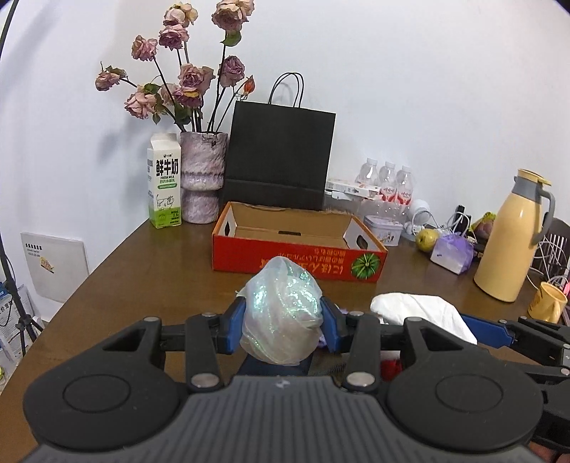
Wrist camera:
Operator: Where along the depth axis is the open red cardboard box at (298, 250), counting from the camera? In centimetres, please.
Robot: Approx. 46.7 cm
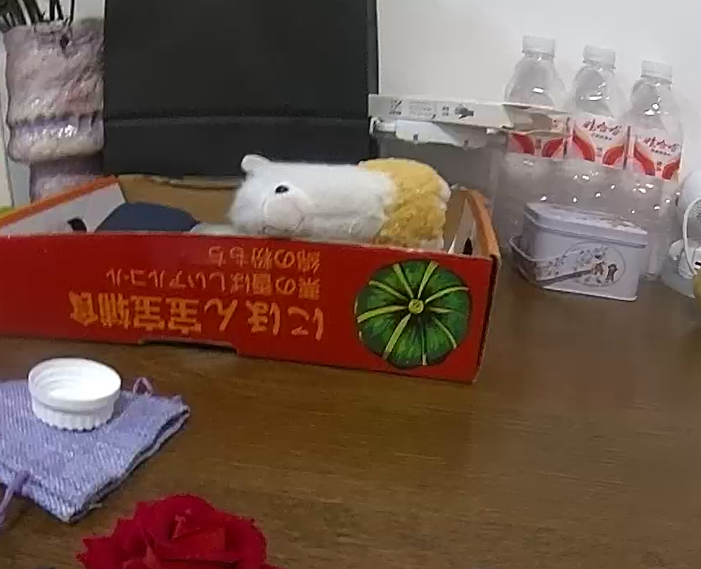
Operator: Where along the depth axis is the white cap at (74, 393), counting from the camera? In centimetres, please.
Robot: Approx. 23.0 cm
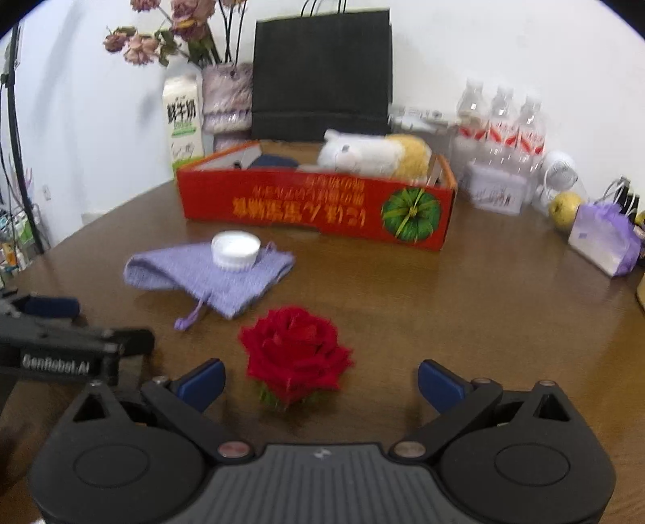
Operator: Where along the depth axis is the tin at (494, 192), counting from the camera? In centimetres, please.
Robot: Approx. 41.3 cm
